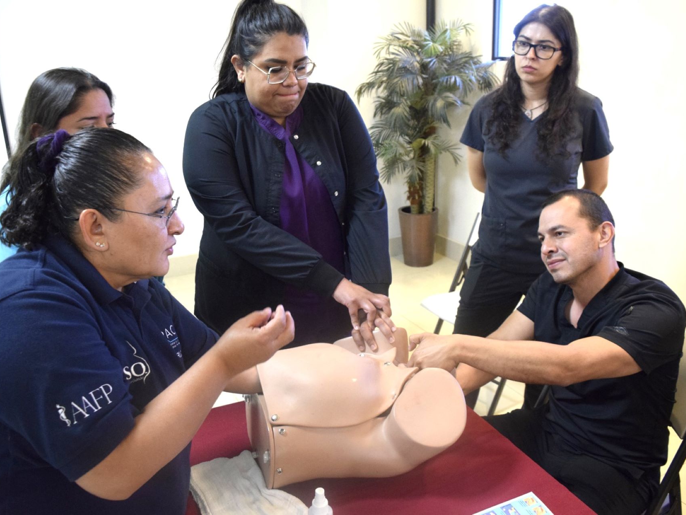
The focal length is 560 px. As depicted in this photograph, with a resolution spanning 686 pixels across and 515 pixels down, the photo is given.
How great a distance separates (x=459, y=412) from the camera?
121 centimetres

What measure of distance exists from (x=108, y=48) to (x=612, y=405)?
12.9 feet

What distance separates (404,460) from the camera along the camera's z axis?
120cm

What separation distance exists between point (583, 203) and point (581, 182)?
2142 mm

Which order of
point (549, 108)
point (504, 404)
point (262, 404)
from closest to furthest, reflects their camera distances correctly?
point (262, 404)
point (549, 108)
point (504, 404)

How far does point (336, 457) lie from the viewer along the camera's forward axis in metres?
1.20

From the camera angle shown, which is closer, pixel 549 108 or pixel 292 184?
pixel 292 184

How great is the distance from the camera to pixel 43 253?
938mm

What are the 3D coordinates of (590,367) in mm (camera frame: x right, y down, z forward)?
(633, 281, 1455)

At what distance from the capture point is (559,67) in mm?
2188

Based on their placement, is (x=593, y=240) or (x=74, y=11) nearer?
(x=593, y=240)

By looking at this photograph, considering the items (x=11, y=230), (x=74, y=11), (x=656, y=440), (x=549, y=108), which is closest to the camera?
(x=11, y=230)

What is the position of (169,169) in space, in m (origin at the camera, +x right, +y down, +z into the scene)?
(-1.39, -0.70, 4.48)

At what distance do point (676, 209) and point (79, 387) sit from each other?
3.10 meters

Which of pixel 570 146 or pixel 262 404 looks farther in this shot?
pixel 570 146

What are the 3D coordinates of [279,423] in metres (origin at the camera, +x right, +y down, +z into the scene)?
(-0.13, 0.34, 1.16)

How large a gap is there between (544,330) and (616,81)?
2.10 m

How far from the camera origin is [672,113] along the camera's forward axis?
295 centimetres

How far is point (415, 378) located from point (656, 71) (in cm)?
261

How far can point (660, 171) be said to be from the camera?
306cm

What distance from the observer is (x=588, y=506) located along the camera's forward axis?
1.27 meters

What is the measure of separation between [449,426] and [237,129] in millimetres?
1026

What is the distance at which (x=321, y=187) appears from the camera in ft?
5.75
